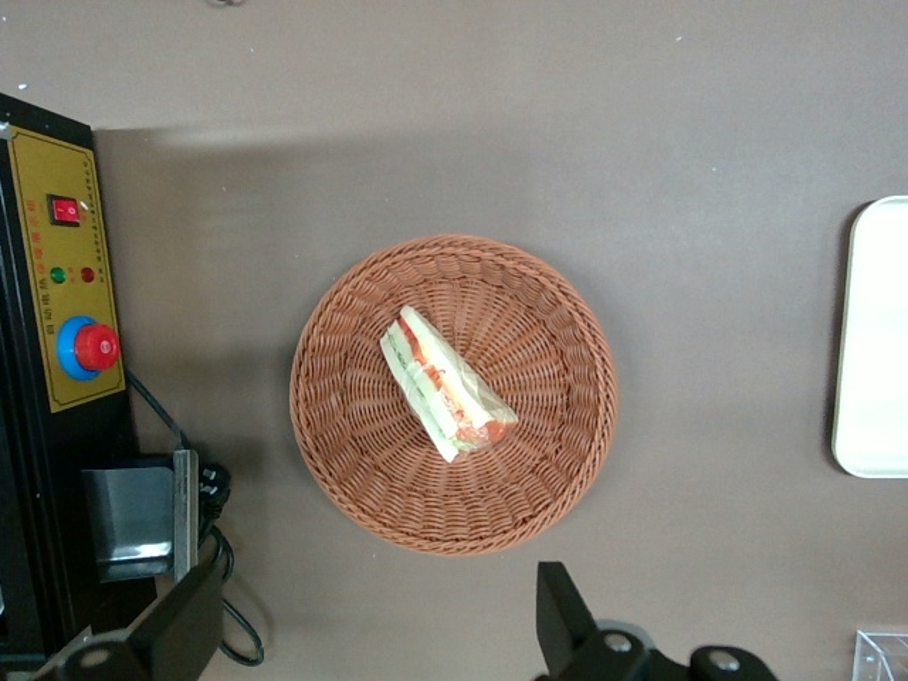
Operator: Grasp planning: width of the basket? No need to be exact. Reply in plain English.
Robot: Something like 292 mm.
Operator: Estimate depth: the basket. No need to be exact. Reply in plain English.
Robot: It's 511 mm away.
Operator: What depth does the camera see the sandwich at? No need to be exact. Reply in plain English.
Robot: 442 mm.
